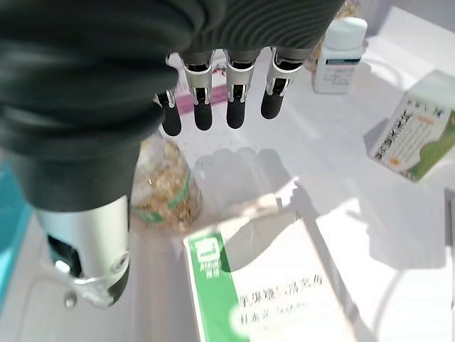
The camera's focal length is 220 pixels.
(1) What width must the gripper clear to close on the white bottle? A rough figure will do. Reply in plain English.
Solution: Maybe 0.04 m.
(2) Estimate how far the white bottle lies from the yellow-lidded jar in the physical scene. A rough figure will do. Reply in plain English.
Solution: Roughly 0.23 m.
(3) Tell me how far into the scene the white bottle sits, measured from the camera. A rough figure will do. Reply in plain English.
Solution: 0.23 m, roughly.
